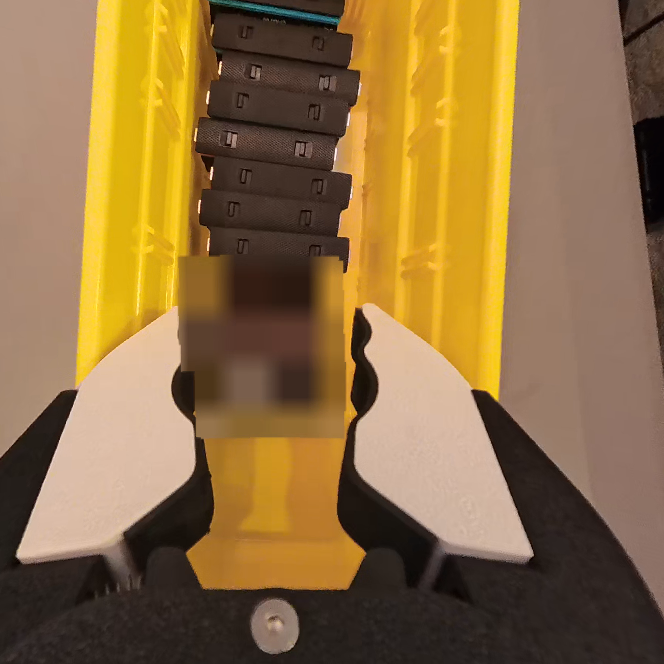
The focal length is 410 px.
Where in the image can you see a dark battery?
[262,335]

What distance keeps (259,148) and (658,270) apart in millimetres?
1142

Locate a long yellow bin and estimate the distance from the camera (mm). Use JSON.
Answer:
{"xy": [124, 112], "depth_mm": 104}

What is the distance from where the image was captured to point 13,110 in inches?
7.24

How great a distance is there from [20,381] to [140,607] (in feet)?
0.623

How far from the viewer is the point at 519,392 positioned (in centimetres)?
22.7

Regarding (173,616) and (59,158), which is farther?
(59,158)

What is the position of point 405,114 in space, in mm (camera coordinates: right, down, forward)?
(26, -83, 164)

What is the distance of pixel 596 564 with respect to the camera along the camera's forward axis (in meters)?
0.065

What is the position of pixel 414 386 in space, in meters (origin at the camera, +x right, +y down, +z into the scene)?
(0.017, 0.012, 0.096)

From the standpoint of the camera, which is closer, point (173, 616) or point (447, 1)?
point (173, 616)

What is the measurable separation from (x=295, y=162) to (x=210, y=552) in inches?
7.10

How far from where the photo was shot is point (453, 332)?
0.130m

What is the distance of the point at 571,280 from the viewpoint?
0.232 m

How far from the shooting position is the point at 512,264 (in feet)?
0.744

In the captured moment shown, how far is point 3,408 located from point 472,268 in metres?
0.217

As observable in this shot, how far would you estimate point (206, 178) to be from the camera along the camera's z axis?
18.1 cm

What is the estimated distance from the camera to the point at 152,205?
121mm
